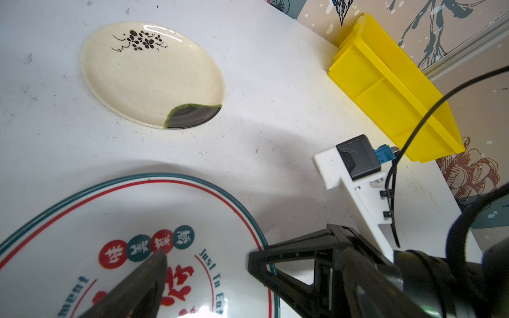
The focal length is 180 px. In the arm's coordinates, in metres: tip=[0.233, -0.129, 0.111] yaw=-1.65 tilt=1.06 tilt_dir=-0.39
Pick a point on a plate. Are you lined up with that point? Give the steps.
Plate: at (151, 74)
Where the gripper would land, going straight down: (208, 258)
Error right in the image ≈ -0.092 m
Error up in the image ≈ 0.189 m
Image right, in the arm's axes = (cos(yaw), sin(yaw)) = (cos(-1.65), sin(-1.65)) = (-0.079, -0.997)
Image up, in the arm's axes = (-sin(yaw), cos(yaw)) = (0.997, -0.079)
Move = error right · image right + error up · image up = -0.092 · (-0.079, -0.997) + 0.189 · (0.997, -0.079) = (0.196, 0.077) m
New position = tip + move = (0.233, -0.129) + (0.196, 0.077) = (0.429, -0.052) m
Length of the move = √(0.196² + 0.077²) = 0.211 m
Lined up (within 0.02 m)? 0.211 ≥ 0.02, so no
